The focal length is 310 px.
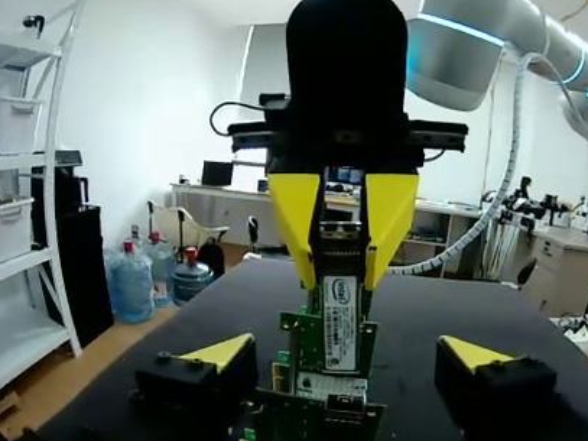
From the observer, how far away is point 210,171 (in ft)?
9.074

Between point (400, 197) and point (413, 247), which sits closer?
point (400, 197)

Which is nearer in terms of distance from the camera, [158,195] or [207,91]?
[158,195]

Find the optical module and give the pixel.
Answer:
(341,307)

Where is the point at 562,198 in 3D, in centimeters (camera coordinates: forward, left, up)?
(222.0, -273.4, 24.8)

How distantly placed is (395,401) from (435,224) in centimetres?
272.8

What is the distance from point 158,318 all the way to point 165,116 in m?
1.740

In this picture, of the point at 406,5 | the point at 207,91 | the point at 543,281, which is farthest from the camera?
the point at 207,91

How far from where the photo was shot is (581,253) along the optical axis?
4.143 feet

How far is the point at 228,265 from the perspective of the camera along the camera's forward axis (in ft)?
9.374

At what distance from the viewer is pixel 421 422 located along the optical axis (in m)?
0.244

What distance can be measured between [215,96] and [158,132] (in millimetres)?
1043

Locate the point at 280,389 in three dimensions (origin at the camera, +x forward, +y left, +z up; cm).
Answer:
(20.0, 1.4, -12.4)

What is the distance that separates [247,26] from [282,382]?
3739 millimetres

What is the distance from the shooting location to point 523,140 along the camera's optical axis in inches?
92.29

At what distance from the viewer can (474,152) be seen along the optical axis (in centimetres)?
259.1

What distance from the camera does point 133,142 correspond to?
85.09 inches

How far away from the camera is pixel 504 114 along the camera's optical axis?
242.7 centimetres
